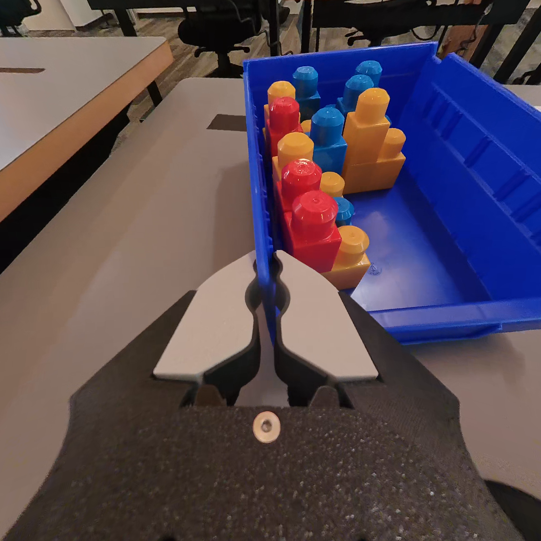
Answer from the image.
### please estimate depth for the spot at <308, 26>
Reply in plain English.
The distance from the camera to the spot at <308, 26> is 51.9 inches.

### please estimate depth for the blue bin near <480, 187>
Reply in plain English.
The distance from the camera to the blue bin near <480, 187> is 7.9 inches.

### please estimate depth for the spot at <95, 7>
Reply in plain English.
The distance from the camera to the spot at <95, 7> is 50.3 inches.

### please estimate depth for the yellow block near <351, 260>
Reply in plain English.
The distance from the camera to the yellow block near <351, 260> is 6.7 inches.

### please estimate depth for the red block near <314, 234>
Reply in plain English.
The distance from the camera to the red block near <314, 234> is 5.5 inches.

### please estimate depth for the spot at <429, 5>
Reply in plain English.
The distance from the camera to the spot at <429, 5> is 43.3 inches.

